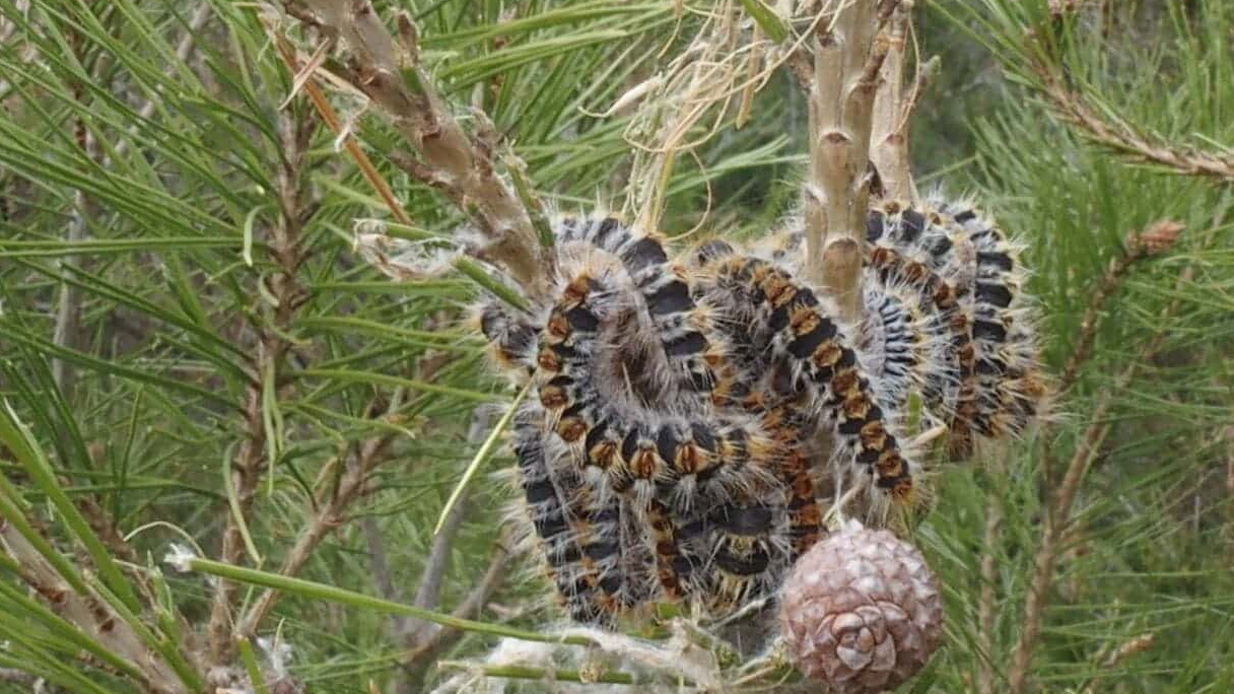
Checking the hairy caterpillar at (807, 360) against the pine caterpillar at (998, 331), the one with less depth is the hairy caterpillar.
Along the camera's viewing axis, the caterpillar cluster is 25.5 cm out.
Comparing the small pine cone at (862, 612) and the spot at (594, 587), the more distant object is the spot at (594, 587).
The estimated distance from the caterpillar cluster at (743, 398) to the hairy caterpillar at (807, 360) is 0.9 cm.
